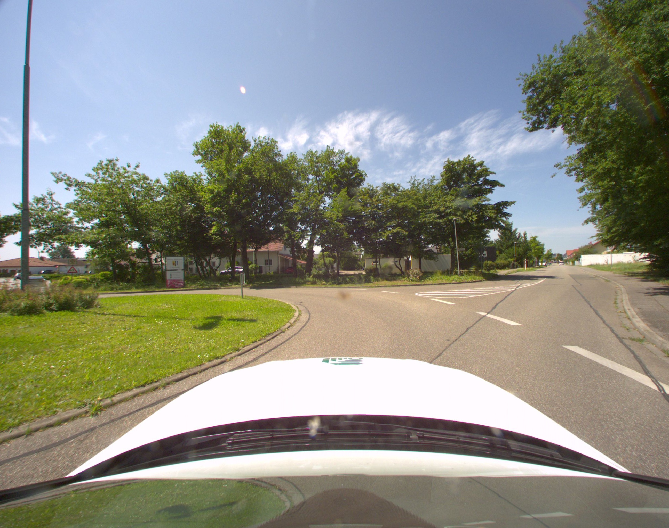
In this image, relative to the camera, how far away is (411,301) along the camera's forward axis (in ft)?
31.8

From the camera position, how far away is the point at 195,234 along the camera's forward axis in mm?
23779

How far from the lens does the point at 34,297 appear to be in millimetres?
6271

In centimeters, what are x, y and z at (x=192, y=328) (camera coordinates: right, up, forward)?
(-329, -146, 562)

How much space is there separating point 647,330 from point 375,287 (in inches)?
509

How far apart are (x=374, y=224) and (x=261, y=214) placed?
1467cm

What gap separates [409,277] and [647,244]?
14306mm

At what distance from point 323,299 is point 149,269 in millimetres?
23900

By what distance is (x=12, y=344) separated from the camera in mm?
4284

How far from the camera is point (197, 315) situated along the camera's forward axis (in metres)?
6.72

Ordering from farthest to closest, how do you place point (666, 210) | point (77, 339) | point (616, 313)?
point (666, 210) → point (616, 313) → point (77, 339)

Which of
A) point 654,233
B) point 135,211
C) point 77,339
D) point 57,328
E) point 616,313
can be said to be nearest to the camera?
point 77,339

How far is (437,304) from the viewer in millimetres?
8944

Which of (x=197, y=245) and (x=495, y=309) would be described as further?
(x=197, y=245)

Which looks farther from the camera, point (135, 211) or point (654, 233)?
point (135, 211)

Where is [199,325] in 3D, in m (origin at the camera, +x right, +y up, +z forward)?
(-3.22, -1.44, 5.79)

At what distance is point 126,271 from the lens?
25.2 metres

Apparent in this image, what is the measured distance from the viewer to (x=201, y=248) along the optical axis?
80.6 ft

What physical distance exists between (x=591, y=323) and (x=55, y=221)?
36280mm

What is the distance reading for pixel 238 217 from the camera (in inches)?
804

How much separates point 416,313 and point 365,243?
17.8 meters

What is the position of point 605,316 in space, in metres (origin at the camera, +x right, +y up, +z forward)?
(7.15, -1.42, 6.71)
